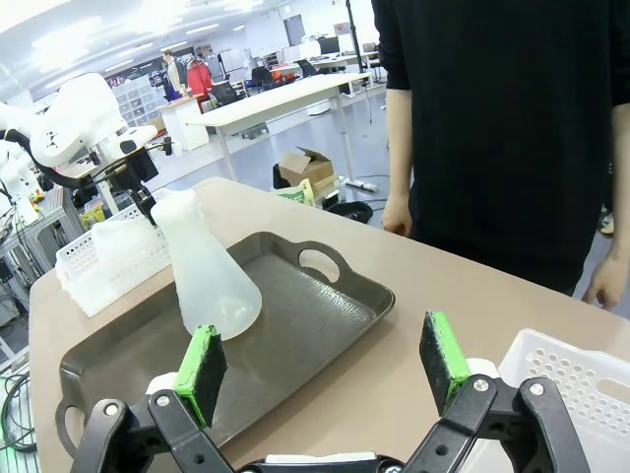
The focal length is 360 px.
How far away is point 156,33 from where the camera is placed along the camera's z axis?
15.564 feet

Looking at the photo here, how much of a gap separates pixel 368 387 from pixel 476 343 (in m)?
0.119

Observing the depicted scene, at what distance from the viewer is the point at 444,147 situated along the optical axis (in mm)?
480

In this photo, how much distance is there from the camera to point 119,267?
528mm

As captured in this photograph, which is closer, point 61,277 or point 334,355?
point 334,355

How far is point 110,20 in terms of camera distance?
163.69 inches

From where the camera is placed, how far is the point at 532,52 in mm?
325

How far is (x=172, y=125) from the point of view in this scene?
195.84 inches

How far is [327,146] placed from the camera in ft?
12.440

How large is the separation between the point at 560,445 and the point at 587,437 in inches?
10.02

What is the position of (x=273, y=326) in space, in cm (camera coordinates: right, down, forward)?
(-5.1, 9.7, 41.3)

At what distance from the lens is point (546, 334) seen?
0.308 metres

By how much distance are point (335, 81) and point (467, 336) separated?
2.178m

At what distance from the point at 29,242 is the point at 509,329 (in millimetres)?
2431

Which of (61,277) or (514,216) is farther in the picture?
(61,277)

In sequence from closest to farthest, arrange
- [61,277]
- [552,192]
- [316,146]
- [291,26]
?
1. [552,192]
2. [61,277]
3. [316,146]
4. [291,26]

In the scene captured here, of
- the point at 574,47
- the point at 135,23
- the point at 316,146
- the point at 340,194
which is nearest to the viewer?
the point at 574,47

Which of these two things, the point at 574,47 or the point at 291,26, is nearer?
the point at 574,47

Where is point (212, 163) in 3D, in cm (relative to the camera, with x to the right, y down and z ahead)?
(-128.3, -100.4, 421.6)

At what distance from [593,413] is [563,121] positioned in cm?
33.2

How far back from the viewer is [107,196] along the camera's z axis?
210.2cm

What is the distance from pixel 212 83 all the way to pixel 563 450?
607.6 centimetres

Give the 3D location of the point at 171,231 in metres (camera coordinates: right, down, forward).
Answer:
(-0.148, -0.014, 0.346)
